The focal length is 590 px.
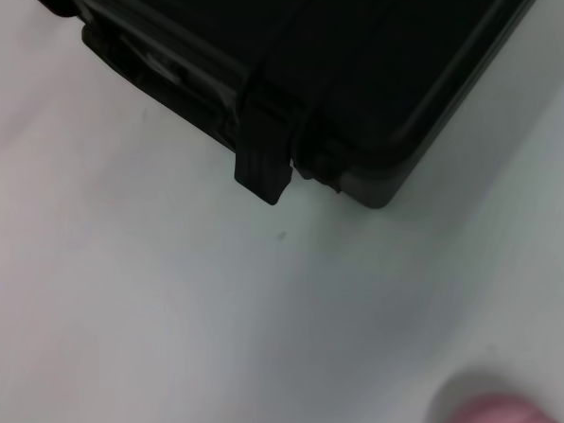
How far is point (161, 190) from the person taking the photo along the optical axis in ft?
1.130

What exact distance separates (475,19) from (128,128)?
213 millimetres

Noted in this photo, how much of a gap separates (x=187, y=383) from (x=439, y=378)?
13.4cm

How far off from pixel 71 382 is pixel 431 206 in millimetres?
222

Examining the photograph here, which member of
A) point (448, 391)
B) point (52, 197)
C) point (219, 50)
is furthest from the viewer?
point (52, 197)

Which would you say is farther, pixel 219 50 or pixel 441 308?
pixel 441 308

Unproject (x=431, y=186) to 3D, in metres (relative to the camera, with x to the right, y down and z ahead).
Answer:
(0.082, -0.014, 0.326)

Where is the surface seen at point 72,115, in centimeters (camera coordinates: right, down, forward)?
(-13.1, -6.0, 36.4)

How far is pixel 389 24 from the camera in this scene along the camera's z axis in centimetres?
22.7

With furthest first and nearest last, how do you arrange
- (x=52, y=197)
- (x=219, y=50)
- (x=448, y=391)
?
(x=52, y=197) > (x=448, y=391) > (x=219, y=50)

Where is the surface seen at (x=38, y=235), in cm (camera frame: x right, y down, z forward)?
(-14.6, 1.4, 35.0)

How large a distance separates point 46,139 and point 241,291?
15.7cm

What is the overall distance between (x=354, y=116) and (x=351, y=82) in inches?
0.51

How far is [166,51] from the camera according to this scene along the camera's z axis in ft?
0.845

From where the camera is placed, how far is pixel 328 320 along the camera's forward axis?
320 millimetres

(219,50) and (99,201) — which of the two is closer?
(219,50)

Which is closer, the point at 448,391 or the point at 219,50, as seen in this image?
the point at 219,50

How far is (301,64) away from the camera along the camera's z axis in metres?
0.226

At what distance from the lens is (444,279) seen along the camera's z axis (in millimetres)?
318

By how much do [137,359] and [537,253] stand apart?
8.77 inches

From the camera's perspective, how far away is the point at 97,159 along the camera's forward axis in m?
0.355

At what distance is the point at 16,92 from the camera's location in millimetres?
371

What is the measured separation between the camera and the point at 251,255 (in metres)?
0.329
